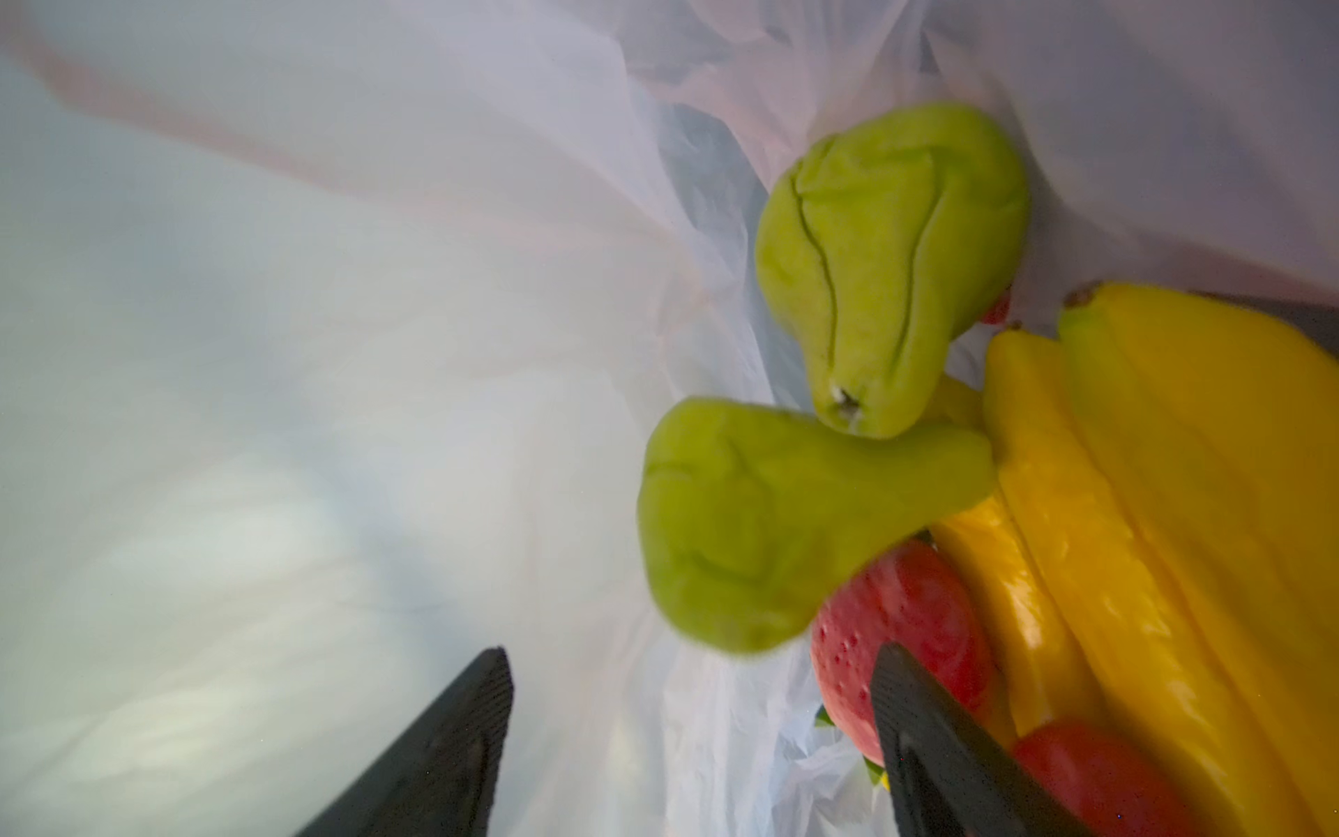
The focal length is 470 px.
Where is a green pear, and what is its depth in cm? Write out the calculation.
Pixel: (895, 219)
Edges: (778, 183), (977, 319)
Span in pixels = √((977 - 778)² + (319 - 183)²) = 241 px
Actual span ≈ 5.6 cm
Distance = focal length × actual span / span in pixels = 470 × 5.6 / 241 = 10.9 cm
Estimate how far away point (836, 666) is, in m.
0.151
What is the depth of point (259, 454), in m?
0.385
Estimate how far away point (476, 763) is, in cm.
8.4
